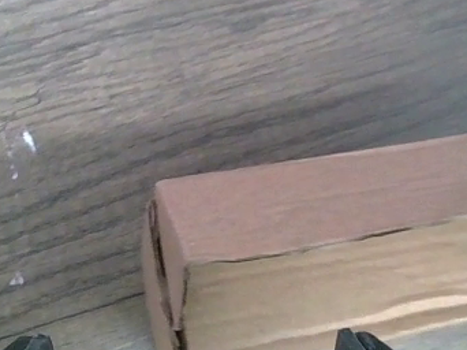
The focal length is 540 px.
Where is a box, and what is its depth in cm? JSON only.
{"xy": [415, 267], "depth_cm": 15.3}
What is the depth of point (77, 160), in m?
0.250
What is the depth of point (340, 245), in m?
0.124
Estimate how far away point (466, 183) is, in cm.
14.2
